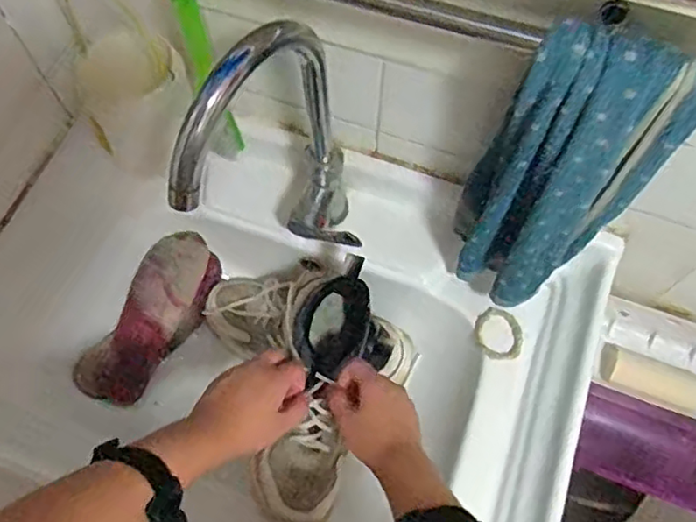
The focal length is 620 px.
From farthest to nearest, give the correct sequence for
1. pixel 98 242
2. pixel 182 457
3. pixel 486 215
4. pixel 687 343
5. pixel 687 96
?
1. pixel 687 343
2. pixel 98 242
3. pixel 486 215
4. pixel 182 457
5. pixel 687 96

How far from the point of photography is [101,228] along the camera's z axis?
735 millimetres

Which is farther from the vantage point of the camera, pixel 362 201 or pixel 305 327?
pixel 362 201

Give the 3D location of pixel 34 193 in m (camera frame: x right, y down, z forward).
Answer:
(-0.370, -0.079, 0.733)

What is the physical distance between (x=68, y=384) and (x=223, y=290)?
21.3 cm

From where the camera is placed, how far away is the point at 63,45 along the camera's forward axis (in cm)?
71.2

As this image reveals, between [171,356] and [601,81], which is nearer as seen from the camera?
[601,81]

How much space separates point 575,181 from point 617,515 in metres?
0.791

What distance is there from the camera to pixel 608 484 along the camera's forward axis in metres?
1.077

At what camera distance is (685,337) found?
0.844 m

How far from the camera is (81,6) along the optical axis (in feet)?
1.996

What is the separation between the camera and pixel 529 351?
70.7cm

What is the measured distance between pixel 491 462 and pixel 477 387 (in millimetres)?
81

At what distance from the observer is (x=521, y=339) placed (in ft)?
2.338

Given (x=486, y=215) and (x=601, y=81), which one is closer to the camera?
(x=601, y=81)

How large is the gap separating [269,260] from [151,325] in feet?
0.577

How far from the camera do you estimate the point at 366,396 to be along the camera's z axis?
22.15 inches

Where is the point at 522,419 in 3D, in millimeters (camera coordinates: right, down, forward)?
(190, 173, 675)

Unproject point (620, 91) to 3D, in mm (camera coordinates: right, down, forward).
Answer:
(182, -113, 414)

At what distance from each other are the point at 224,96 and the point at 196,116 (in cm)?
2.3

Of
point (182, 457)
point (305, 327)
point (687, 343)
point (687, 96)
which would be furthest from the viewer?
point (687, 343)

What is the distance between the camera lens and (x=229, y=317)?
0.794 m

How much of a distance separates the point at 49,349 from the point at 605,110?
630 millimetres
